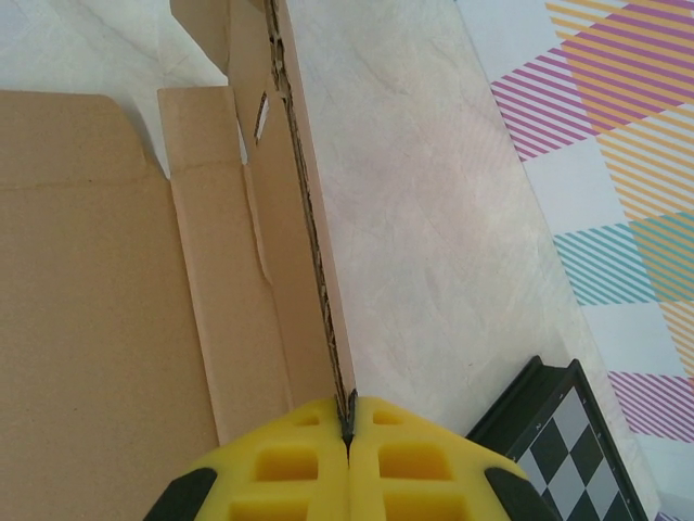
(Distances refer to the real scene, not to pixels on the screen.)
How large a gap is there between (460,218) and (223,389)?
0.831ft

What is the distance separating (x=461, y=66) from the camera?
1.366ft

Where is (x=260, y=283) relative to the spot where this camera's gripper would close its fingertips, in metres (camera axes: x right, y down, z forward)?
(-0.053, -0.021, 0.179)

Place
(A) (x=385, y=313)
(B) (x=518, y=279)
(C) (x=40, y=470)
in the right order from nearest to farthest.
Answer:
(C) (x=40, y=470) → (A) (x=385, y=313) → (B) (x=518, y=279)

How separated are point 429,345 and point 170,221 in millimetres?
223

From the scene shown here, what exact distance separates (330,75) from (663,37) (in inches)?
10.01

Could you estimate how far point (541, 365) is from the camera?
414 mm

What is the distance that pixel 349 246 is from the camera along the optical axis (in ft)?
1.064

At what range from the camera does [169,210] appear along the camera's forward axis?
256 millimetres

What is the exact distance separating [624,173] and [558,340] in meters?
0.178

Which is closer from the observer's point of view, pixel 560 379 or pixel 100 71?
pixel 100 71

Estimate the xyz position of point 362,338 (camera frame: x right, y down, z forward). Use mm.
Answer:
(16, 57, 321)

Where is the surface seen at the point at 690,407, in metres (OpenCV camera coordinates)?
(0.361, 0.151, 0.438)

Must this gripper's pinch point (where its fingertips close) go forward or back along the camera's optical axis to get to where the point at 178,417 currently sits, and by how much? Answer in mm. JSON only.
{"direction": "forward", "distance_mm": 151}

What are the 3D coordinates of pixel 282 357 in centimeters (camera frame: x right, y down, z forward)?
(-3.8, 6.0, 26.9)

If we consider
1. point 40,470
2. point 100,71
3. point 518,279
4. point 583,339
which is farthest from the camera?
point 583,339

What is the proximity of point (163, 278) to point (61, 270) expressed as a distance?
0.051 m

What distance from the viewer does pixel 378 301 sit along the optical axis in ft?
1.093

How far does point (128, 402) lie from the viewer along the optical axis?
0.233 meters

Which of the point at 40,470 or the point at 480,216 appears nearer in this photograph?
the point at 40,470

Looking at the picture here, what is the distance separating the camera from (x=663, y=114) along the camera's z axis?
13.47 inches

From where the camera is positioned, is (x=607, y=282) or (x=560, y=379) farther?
(x=607, y=282)

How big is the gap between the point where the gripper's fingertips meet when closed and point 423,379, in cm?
26.9

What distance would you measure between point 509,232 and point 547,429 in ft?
0.603

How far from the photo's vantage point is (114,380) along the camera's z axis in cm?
23.1

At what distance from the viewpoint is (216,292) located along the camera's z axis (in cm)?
26.0

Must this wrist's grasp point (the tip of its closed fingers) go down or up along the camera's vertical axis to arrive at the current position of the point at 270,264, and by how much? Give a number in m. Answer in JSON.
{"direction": "up", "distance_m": 0.034}
